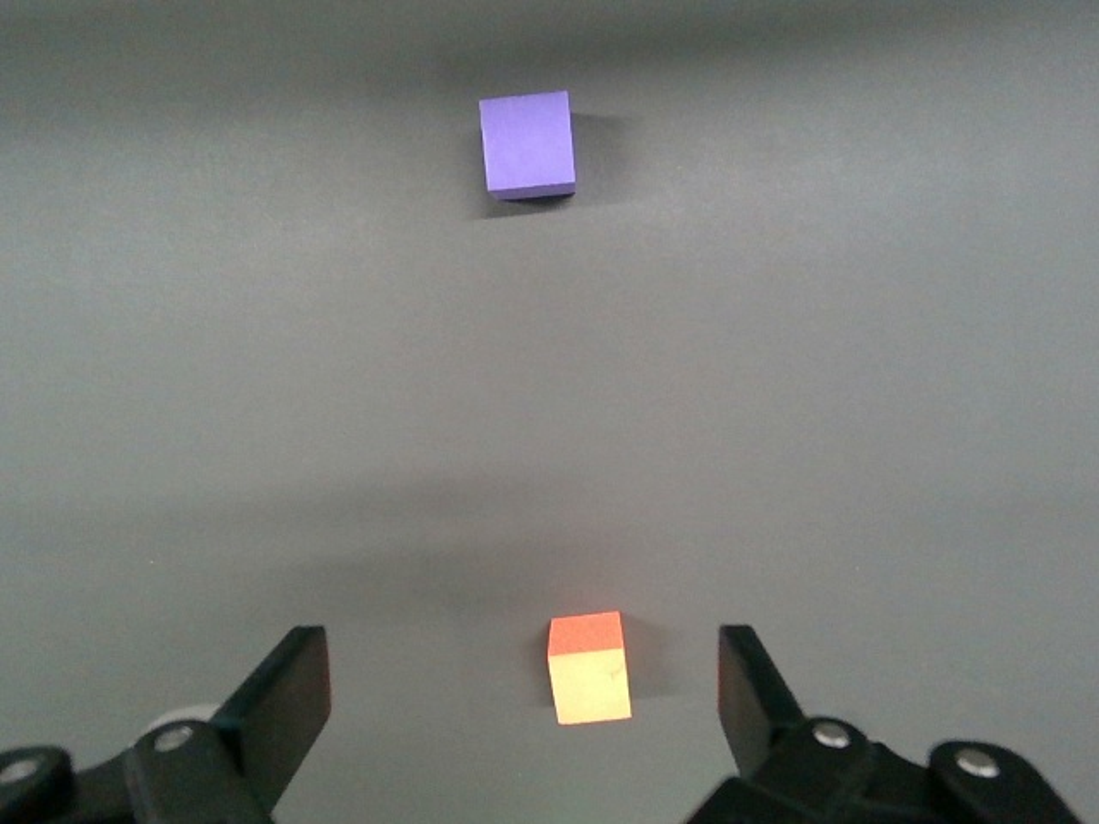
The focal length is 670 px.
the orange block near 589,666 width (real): 65 mm
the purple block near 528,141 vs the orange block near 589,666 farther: the orange block
